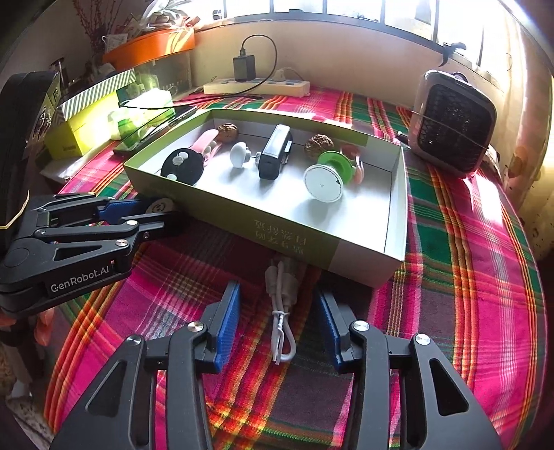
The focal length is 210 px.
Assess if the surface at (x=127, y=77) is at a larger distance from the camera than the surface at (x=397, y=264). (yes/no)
Yes.

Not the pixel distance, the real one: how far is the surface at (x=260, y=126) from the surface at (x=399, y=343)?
24.8 centimetres.

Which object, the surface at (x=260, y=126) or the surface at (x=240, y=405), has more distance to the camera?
The surface at (x=260, y=126).

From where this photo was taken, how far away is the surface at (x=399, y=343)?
6.8 centimetres.

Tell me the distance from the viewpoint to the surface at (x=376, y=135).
26.7 centimetres.

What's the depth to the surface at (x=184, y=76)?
46.1 centimetres.

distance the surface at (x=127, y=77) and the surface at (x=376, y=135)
53.4 centimetres.

